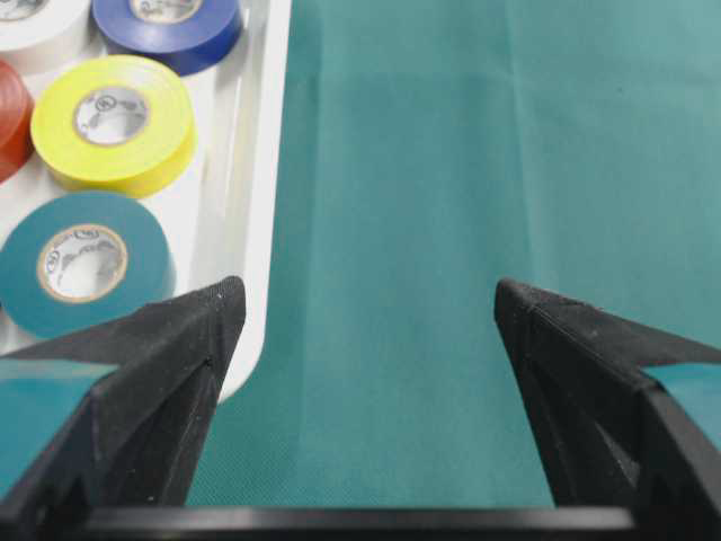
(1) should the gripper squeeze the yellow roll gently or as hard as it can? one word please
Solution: gently
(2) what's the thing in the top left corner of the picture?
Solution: a white roll of tape
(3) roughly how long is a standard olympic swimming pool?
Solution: 50 meters
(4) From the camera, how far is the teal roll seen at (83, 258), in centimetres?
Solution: 32.5 centimeters.
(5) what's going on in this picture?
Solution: a dark two-fingered gripper is held over a creased green cloth, with a white tray of colorful tape rolls on the left.
